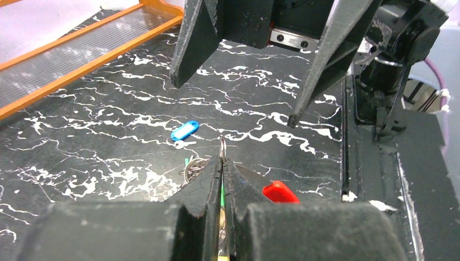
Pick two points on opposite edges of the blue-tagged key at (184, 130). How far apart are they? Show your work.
Real size ≈ 4.9 cm
Opposite edges: (172, 139), (197, 122)
Size in pixels = √((197 - 172)² + (139 - 122)²) = 30 px
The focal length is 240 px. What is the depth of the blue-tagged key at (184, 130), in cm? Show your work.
Distance from the camera = focal length · real size / size in pixels = 240 · 4.9 / 30 = 39.2 cm
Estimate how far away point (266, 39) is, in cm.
18.8
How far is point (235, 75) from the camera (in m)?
0.457
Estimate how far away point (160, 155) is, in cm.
34.1
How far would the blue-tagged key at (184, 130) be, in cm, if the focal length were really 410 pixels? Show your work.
Distance from the camera = focal length · real size / size in pixels = 410 · 4.9 / 30 = 67.0 cm
